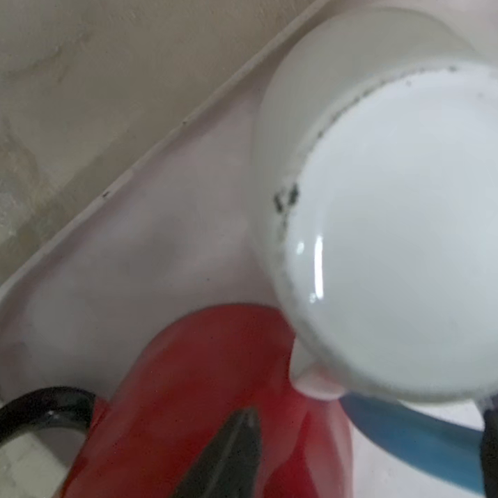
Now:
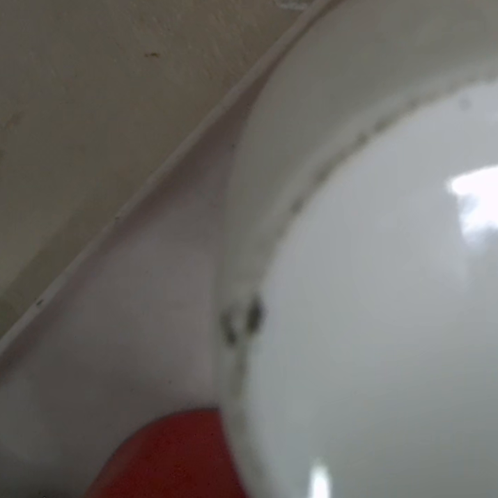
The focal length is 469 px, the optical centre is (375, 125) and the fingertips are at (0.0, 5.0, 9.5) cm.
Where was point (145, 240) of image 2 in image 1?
[199, 147]
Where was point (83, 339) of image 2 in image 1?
[130, 237]
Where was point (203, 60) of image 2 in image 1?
out of view
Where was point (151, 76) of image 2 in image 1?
[213, 10]
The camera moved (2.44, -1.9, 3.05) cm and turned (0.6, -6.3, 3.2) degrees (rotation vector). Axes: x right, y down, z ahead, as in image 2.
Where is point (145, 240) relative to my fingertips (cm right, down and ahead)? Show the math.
In image 1: (199, 147)
Lens distortion: small
Without the rotation = (199, 147) rotated by (-0.6, 6.3, -3.2) degrees = (257, 159)
Disparity in x = 257 - 145 = 112 px
Pixels from centre = 257 - 375 = -118 px
Depth = (focal length * move right - pixels from centre * move ahead) / disparity = (469 * 2.44 - (-118) * 3.05) / 112 = (1144.36 - (-359.9)) / 112 = 1504.26 / 112 = 13.4 cm
Right of the camera: about -6.6 cm
Down from the camera: about 3.1 cm
From the fingertips = (right, down, depth) - fingertips = (-6.6, 3.1, 13.4) - (0.0, 5.0, 9.5) = (-6.6, -1.9, 3.9) cm
Between the fingers? no
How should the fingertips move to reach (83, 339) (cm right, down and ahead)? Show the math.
In image 1: (130, 237)
Lens distortion: small
Without the rotation = (130, 237) rotated by (-0.6, 6.3, -3.2) degrees = (198, 248)
Disparity in x = 198 - 83 = 115 px
Pixels from centre = 198 - 375 = -177 px
Depth = (focal length * move right - pixels from centre * move ahead) / disparity = (469 * 2.44 - (-177) * 3.05) / 115 = (1144.36 - (-539.85)) / 115 = 1684.21 / 115 = 14.6 cm
Right of the camera: about -9.1 cm
Down from the camera: about 6.3 cm
From the fingertips = (right, down, depth) - fingertips = (-9.1, 6.3, 14.6) - (0.0, 5.0, 9.5) = (-9.1, 1.3, 5.1) cm
Between the fingers? no
